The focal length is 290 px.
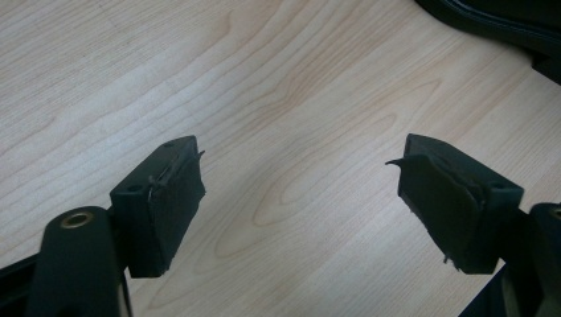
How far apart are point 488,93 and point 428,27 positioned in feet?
0.231

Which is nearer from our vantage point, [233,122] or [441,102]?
[233,122]

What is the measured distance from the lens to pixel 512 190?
2.65 inches

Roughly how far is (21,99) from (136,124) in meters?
0.071

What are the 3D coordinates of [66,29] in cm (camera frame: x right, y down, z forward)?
(-14.1, -8.5, 18.8)

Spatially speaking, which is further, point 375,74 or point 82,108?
point 375,74

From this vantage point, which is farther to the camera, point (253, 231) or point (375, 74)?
point (375, 74)

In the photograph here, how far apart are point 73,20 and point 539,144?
0.351 meters

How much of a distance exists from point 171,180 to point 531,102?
0.913 feet

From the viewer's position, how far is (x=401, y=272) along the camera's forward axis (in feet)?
0.616

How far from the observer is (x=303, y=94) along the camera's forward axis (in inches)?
7.91

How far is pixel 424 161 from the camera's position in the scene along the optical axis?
0.091 metres

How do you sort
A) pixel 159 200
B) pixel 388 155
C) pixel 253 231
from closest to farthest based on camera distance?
1. pixel 159 200
2. pixel 253 231
3. pixel 388 155

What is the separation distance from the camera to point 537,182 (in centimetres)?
21.6

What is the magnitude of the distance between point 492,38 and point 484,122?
0.072m

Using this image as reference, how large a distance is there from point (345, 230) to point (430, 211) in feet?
0.339

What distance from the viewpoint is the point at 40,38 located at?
185mm

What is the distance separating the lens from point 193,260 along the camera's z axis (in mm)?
172

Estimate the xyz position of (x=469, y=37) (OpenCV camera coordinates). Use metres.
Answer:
(0.153, -0.097, 0.229)

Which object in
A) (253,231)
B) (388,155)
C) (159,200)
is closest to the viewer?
(159,200)

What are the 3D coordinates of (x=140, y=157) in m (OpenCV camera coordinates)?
(-0.087, 0.000, 0.179)

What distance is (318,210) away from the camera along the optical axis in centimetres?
18.7

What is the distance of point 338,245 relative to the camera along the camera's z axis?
185mm
